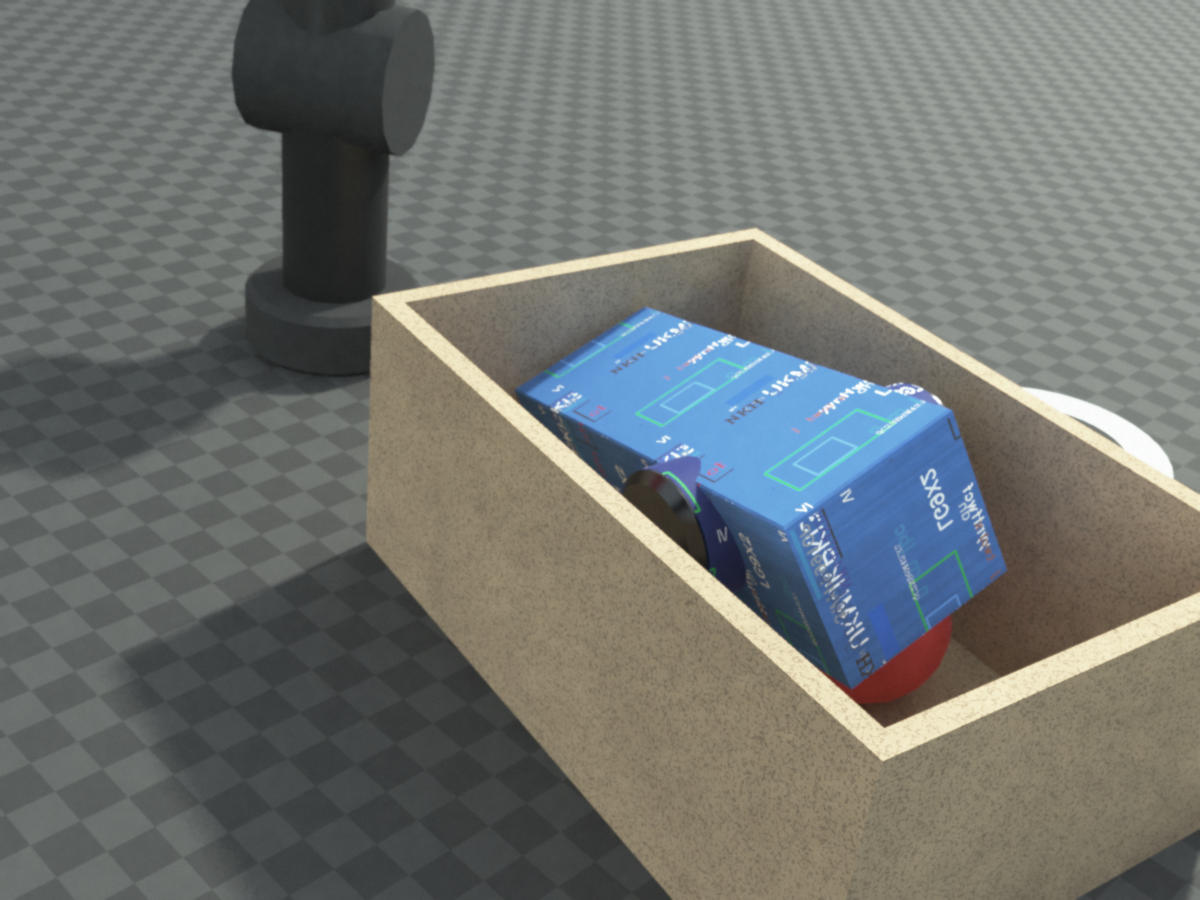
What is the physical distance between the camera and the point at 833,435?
1.647ft

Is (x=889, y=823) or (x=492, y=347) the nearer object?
(x=889, y=823)

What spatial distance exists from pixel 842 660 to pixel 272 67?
0.409m

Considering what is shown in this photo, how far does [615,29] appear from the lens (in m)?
1.409

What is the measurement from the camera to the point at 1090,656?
0.437m

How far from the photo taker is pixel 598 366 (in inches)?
24.78

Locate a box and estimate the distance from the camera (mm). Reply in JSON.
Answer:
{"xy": [789, 479], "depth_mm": 490}

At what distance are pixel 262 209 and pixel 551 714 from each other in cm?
52.6

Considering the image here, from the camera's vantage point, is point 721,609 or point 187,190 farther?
point 187,190

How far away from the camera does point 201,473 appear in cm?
68.8

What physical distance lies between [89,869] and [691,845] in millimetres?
197

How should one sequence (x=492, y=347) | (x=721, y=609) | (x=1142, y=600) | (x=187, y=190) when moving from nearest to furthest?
(x=721, y=609), (x=1142, y=600), (x=492, y=347), (x=187, y=190)

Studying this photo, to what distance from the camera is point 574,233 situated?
97.6 centimetres

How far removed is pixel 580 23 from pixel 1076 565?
38.67 inches

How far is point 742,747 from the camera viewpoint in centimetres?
44.2

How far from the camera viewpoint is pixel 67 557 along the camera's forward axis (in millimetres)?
623

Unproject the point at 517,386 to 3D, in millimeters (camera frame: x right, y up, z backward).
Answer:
(-36, 28, -648)

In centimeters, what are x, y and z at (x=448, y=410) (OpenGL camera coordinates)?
(-5.7, 1.5, -55.8)
